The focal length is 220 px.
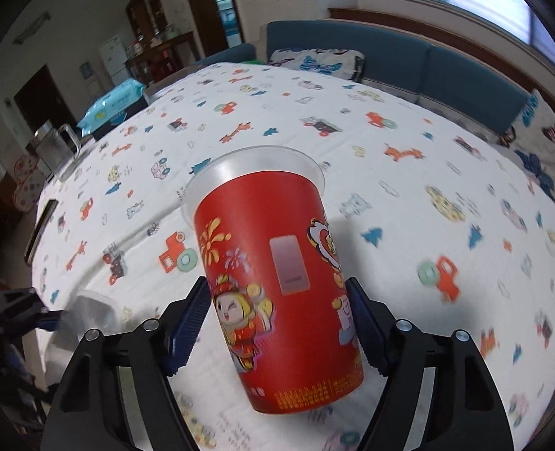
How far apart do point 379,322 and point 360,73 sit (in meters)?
1.189

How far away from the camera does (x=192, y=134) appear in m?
0.301

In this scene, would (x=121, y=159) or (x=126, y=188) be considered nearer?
(x=126, y=188)

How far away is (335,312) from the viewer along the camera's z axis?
84 millimetres

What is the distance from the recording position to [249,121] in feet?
0.946

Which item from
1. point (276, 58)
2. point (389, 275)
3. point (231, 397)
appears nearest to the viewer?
point (231, 397)

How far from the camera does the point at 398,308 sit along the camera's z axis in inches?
5.26

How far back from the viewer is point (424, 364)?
0.049 meters

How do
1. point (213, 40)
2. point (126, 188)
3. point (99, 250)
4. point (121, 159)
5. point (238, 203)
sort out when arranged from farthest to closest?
1. point (213, 40)
2. point (121, 159)
3. point (126, 188)
4. point (99, 250)
5. point (238, 203)

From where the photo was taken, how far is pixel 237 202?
0.095 meters

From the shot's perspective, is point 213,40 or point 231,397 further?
point 213,40

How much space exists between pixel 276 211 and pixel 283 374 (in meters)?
0.067

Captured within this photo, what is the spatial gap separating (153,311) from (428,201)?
26.9 centimetres

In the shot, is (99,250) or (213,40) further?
(213,40)

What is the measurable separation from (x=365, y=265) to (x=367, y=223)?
0.124 feet

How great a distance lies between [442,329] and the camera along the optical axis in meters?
0.116

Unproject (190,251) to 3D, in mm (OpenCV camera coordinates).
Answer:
(-77, 23, 186)

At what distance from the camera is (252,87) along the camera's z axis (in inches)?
14.29

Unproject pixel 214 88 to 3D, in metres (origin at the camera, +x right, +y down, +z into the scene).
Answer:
(-0.136, -0.295, 0.399)

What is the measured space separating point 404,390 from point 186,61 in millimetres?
3481

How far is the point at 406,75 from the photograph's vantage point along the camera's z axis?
71.8 cm

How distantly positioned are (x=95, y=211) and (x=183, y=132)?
18.7 cm

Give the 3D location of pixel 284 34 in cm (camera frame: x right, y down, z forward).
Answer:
(4.7, -119.9, 100.5)
